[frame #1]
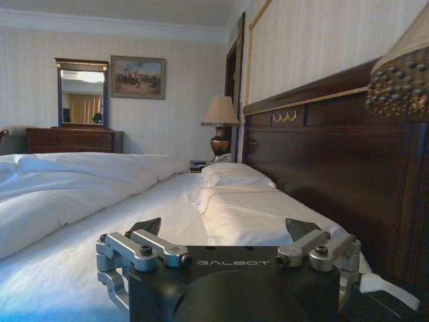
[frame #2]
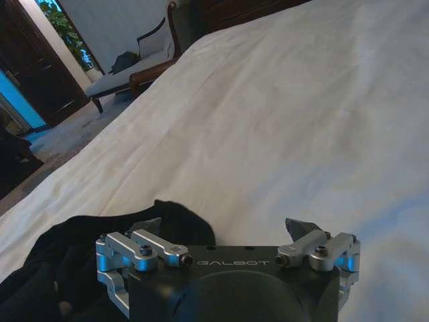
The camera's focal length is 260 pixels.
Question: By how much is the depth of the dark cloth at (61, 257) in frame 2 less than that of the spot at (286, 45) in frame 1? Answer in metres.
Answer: 1.28

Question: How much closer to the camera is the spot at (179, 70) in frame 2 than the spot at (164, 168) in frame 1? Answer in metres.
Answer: 0.80

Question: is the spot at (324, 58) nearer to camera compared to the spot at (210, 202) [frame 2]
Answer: No.

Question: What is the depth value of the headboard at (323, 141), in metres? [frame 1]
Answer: 1.07

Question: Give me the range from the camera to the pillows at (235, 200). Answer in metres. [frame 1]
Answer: 1.04

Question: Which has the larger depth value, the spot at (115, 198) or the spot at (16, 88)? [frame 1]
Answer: spot at (16, 88)

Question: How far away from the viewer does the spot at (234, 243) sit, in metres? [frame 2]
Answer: 0.29

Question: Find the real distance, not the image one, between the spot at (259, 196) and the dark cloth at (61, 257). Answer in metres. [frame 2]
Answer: 0.26

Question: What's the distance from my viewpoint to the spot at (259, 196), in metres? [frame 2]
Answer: 0.33

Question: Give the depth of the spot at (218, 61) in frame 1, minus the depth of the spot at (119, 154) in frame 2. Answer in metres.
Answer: 3.37

